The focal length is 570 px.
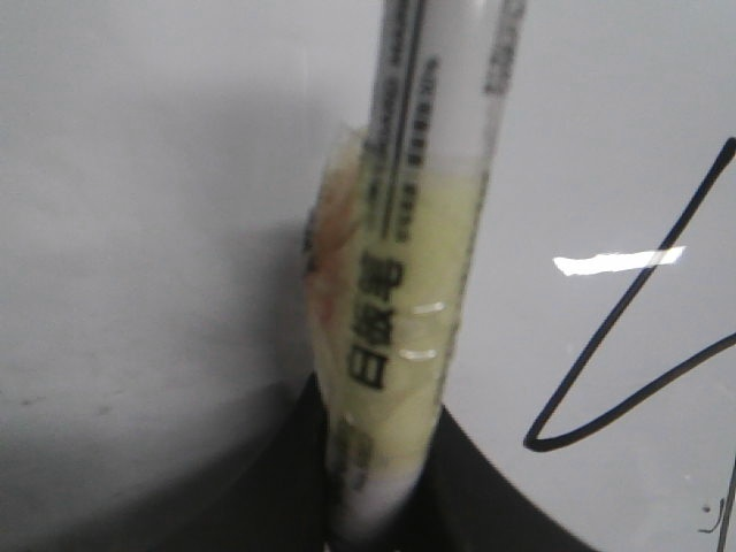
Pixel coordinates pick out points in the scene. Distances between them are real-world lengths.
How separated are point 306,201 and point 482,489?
0.07 metres

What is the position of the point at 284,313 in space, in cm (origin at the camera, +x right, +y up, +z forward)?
(-1.8, -1.3, 12.3)

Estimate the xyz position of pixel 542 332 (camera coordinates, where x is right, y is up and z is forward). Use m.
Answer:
(0.044, -0.020, 0.145)

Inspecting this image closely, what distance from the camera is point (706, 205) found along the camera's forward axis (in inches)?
6.21

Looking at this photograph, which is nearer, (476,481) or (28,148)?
(476,481)

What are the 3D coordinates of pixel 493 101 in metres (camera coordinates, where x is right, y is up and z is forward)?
(0.016, 0.019, 0.072)

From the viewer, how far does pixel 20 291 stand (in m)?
0.11

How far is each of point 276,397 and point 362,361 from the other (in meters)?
0.05

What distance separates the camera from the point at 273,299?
0.402 ft

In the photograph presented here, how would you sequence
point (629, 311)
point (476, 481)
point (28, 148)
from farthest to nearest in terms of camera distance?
point (629, 311) > point (28, 148) > point (476, 481)

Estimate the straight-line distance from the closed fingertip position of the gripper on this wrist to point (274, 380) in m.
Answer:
0.02

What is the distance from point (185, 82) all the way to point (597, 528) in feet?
0.50

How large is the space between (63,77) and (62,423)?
0.07m

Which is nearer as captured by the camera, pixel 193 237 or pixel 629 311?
pixel 193 237

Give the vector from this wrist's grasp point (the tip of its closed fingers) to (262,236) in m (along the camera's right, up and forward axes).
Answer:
(-0.022, 0.037, 0.005)

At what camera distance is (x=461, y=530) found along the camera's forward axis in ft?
0.21

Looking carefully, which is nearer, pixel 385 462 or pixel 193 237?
pixel 385 462

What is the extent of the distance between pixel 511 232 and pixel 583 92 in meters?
0.04

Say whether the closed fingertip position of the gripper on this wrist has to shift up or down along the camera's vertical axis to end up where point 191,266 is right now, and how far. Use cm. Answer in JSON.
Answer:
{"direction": "up", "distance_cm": 3.0}

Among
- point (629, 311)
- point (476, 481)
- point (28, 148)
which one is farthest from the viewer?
point (629, 311)

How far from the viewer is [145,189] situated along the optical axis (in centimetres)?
11.4

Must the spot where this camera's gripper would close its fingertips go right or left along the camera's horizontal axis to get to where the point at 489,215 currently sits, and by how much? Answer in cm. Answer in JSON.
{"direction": "right", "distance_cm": 3.0}

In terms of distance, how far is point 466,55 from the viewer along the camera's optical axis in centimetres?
6.9

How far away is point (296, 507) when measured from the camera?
68mm

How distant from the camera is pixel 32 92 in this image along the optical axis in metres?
0.11

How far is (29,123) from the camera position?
0.11 m

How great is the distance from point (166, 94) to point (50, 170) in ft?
0.09
